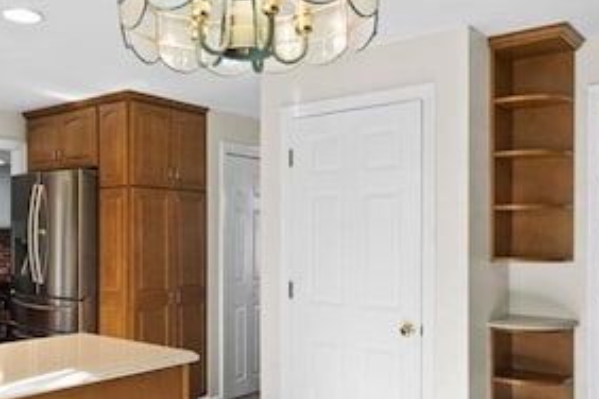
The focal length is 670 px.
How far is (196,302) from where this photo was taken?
4867mm

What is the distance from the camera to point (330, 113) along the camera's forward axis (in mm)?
3622

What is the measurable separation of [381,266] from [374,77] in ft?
3.18

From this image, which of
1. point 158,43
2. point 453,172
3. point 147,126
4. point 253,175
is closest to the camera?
point 158,43

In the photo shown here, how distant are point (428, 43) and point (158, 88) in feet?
6.01

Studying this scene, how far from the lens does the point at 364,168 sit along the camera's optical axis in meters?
3.50

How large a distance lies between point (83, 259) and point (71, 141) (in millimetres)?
904

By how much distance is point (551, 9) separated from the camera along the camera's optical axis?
3.09 m

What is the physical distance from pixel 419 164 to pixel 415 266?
1.62ft

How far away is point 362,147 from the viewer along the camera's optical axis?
3.52 meters

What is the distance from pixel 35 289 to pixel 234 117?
2017 millimetres

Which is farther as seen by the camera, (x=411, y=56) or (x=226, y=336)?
(x=226, y=336)

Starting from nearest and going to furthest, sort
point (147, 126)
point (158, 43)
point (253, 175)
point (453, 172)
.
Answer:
point (158, 43), point (453, 172), point (147, 126), point (253, 175)

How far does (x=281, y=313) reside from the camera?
3770mm

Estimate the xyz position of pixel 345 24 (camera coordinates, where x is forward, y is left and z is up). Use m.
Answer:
(1.49, -0.09, 0.38)

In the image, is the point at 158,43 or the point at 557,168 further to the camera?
the point at 557,168

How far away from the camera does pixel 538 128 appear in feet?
12.2

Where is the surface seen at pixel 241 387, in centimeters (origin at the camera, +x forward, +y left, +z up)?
(526, 48, -151)

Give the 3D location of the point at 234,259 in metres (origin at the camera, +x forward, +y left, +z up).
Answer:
(5.19, 0.52, -0.48)

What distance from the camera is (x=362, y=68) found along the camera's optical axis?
357 centimetres

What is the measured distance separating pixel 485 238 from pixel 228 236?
2.26 metres

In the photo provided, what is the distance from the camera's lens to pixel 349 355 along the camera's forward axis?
11.6 ft

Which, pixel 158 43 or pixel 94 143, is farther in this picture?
pixel 94 143
